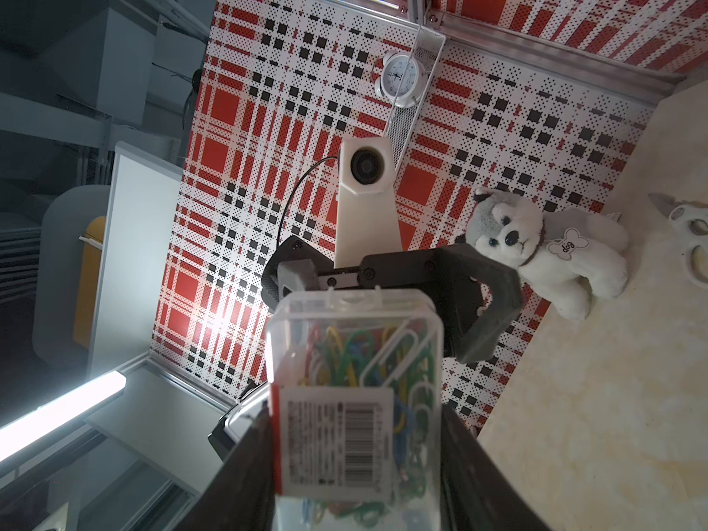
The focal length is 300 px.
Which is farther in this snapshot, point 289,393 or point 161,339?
point 161,339

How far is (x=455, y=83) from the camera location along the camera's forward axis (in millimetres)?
619

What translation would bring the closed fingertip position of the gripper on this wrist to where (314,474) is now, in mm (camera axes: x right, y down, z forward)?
(-11, 4, -14)

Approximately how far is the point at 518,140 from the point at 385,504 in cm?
69.0

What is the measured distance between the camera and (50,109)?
5.738 ft

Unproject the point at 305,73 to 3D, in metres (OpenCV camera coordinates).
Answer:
(-0.117, -0.426, 0.702)

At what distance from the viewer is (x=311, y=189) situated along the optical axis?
74.0 centimetres

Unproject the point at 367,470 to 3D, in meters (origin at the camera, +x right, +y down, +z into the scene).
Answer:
(0.004, 0.052, 0.081)

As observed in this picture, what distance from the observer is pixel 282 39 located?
0.703m

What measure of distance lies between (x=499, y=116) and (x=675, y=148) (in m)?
0.277

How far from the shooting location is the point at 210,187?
2.686 feet

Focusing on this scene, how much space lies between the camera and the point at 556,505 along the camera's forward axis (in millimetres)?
387

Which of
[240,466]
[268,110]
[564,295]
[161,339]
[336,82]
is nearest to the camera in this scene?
[240,466]

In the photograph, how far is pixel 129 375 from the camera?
0.944m

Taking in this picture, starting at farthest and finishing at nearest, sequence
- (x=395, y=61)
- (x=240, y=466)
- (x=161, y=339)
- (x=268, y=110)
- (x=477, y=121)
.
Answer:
1. (x=161, y=339)
2. (x=268, y=110)
3. (x=477, y=121)
4. (x=395, y=61)
5. (x=240, y=466)

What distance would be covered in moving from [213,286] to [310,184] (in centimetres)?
41.5

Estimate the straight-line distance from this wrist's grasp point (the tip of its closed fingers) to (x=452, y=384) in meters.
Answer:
0.707

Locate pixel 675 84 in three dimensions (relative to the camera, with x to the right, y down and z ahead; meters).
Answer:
(0.552, -0.290, 0.506)

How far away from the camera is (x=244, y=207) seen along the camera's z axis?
0.803 m

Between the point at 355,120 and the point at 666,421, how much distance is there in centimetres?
67.7

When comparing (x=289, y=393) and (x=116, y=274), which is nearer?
(x=289, y=393)

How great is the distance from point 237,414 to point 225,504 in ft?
1.371

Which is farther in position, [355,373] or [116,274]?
[116,274]

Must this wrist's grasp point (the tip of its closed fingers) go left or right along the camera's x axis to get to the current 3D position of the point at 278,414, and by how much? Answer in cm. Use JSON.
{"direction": "left", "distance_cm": 2.1}

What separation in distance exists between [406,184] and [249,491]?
2.173ft

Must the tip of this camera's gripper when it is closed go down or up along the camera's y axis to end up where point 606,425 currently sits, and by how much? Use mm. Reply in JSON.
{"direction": "down", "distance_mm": 130}

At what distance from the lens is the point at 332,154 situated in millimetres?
716
